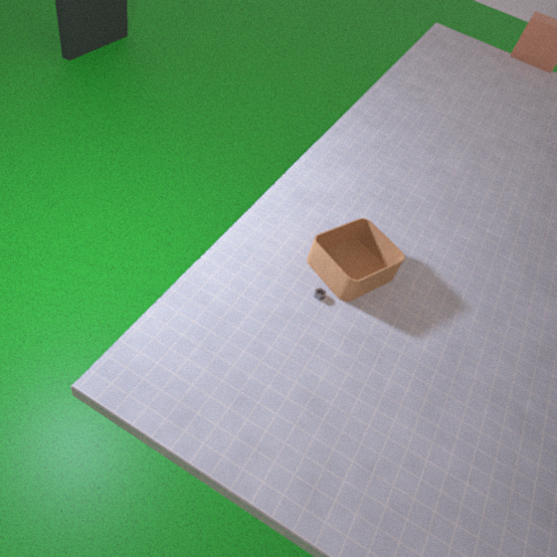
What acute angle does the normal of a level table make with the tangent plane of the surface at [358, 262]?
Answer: 90 deg
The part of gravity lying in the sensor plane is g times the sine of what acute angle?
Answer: 42 deg
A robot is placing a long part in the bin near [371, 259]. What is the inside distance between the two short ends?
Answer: 134 mm
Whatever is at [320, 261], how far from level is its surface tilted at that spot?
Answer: 90 deg
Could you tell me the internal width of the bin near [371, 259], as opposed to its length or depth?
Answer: 116 mm
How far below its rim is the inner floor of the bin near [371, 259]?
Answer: 55 mm
